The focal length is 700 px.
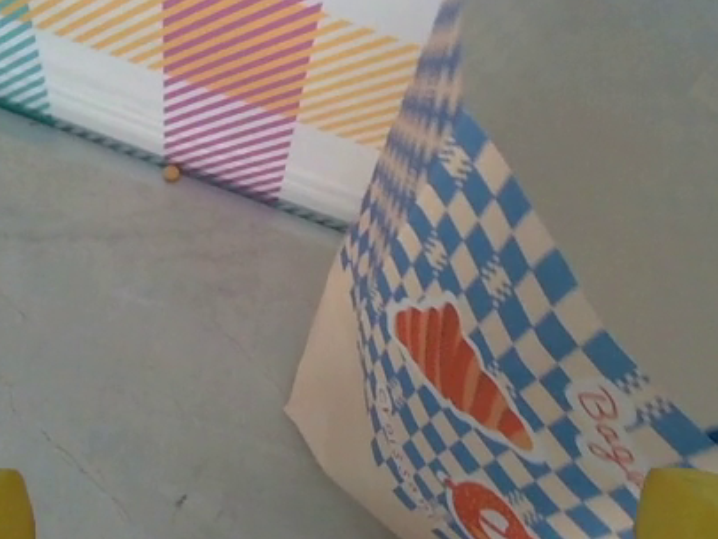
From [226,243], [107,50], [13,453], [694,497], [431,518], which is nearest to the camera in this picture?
[694,497]

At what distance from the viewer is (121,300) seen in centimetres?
43.2

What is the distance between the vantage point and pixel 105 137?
49.0 cm

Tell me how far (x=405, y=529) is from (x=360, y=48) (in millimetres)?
251

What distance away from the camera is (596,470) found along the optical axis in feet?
0.66

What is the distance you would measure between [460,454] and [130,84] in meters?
0.32

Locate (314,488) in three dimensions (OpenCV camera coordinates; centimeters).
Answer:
(-2.6, 12.7, 40.7)

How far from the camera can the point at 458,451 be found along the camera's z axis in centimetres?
25.3

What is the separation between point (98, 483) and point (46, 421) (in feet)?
0.15

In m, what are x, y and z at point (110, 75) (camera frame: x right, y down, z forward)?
(-0.160, -0.125, 0.437)

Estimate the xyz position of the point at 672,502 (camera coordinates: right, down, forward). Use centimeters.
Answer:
(3.8, 2.8, 8.7)

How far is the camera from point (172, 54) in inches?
15.98

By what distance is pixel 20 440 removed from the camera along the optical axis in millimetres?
382

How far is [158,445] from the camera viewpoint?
1.305 ft

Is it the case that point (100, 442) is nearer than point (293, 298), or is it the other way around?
point (100, 442)

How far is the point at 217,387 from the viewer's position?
1.380 feet

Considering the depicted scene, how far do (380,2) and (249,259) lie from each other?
19.6 centimetres

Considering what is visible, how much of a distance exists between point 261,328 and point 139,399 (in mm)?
86

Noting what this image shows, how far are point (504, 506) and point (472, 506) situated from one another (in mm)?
22

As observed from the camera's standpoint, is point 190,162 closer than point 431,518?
No

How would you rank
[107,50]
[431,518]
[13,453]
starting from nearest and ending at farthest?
1. [431,518]
2. [13,453]
3. [107,50]

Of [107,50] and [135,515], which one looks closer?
[135,515]

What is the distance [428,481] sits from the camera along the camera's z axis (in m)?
0.29
